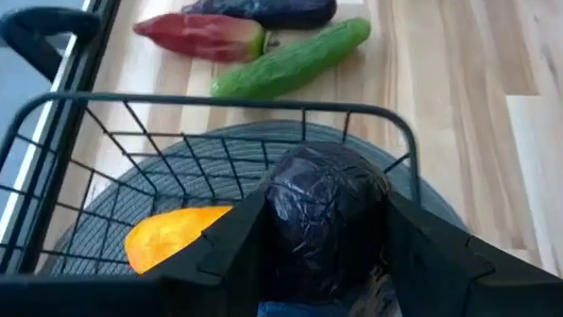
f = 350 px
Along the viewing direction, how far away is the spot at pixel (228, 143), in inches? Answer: Around 12.5 in.
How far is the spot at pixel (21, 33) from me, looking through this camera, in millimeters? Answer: Around 349 mm.
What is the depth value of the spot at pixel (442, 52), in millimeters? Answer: Around 338 mm.
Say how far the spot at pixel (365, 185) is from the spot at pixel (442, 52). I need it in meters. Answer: Around 0.305 m.
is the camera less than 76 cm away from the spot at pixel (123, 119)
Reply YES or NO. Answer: YES.
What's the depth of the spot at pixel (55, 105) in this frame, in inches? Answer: Around 13.0 in.
